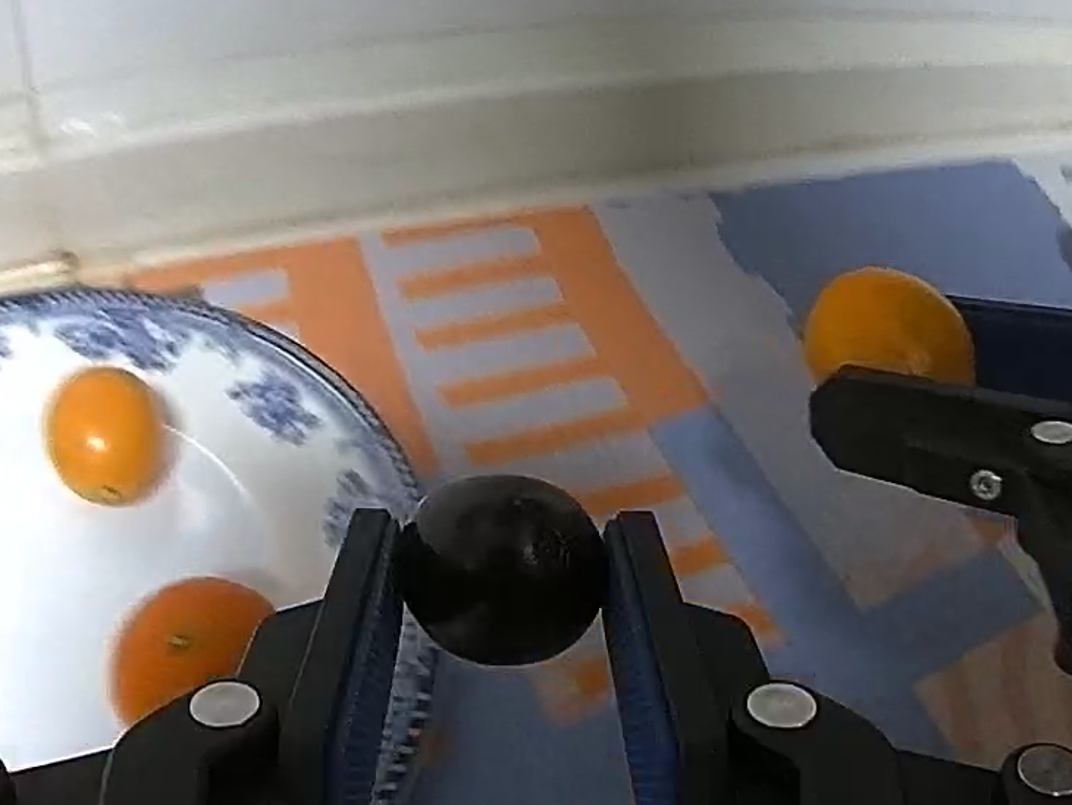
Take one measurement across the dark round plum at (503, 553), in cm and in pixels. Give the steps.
True size ≈ 2.5 cm
Edge pixels: (503, 475), (503, 664)
Size in the image = 664 − 475 = 189 px
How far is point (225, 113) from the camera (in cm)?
30.1
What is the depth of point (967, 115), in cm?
42.0
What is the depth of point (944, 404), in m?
0.132
